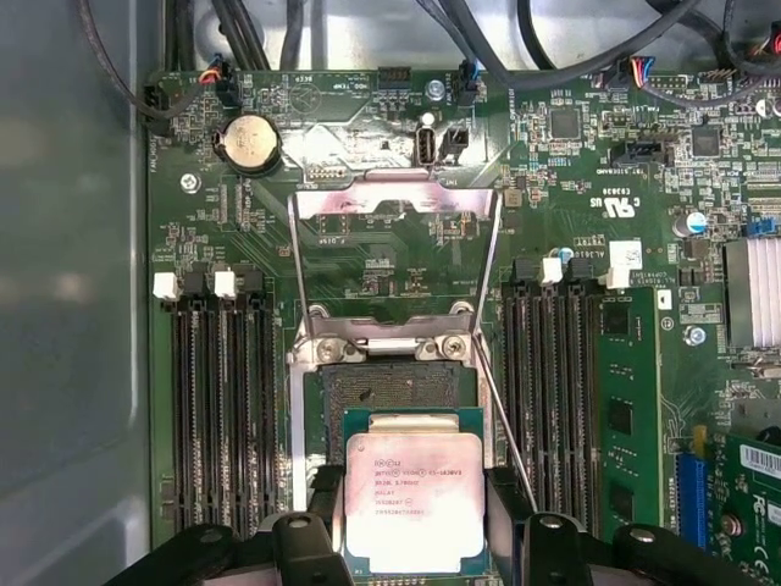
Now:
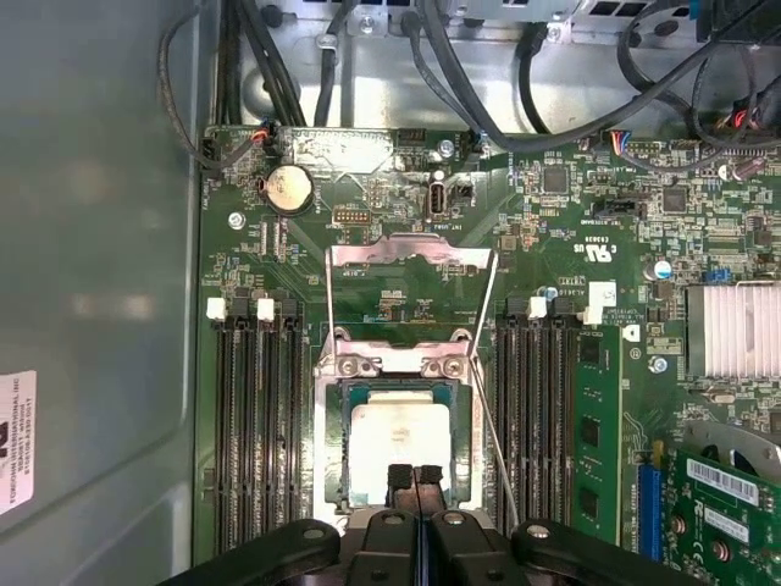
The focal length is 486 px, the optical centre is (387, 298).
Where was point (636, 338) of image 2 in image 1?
[667, 306]
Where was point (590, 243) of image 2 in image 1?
[608, 196]
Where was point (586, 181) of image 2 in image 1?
[601, 123]
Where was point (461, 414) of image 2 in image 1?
[465, 402]
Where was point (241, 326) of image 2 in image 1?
[196, 306]
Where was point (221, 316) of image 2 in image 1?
[172, 295]
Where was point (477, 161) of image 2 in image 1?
[472, 105]
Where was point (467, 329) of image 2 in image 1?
[468, 301]
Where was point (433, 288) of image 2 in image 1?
[426, 255]
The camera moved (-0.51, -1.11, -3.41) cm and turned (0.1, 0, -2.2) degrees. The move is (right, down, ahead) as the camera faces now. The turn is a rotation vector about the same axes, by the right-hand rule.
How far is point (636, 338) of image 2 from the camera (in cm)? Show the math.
Match in image 1: (667, 306)
Lens distortion: small
With the camera's turn undone = (667, 306) rotated by (-0.1, 0, 2.2) degrees = (666, 318)
Disparity in x = 666 − 636 = 30 px
Pixels from centre = 666 − 387 = 279 px
Depth = (focal length × move right − pixels from centre × move ahead) ÷ disparity = (486 × (-0.51) − 279 × (-3.41)) ÷ 30 = (-247.86 − (-951.39)) ÷ 30 = 703.53 ÷ 30 = 23.5 cm
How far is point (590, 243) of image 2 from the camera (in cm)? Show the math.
Match in image 1: (608, 196)
Lens distortion: small
With the camera's turn undone = (608, 196) rotated by (-0.1, 0, 2.2) degrees = (612, 205)
Disparity in y = 205 − 243 = -38 px
Pixels from centre = 205 − 298 = -93 px
Depth = (focal length × move down − pixels from centre × move ahead) ÷ disparity = (486 × (-1.11) − (-93) × (-3.41)) ÷ (-38) = (-539.46 − 317.13) ÷ (-38) = -856.59 ÷ (-38) = 22.5 cm
